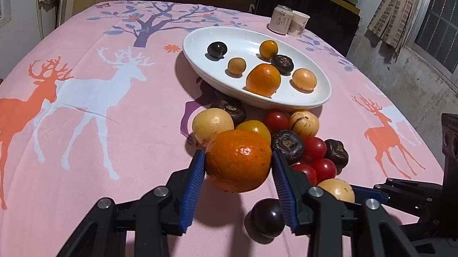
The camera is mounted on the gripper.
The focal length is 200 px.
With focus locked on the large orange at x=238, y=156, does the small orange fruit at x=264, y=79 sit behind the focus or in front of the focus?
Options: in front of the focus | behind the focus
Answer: behind the focus
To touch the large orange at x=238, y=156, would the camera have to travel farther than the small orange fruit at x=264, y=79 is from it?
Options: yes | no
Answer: no
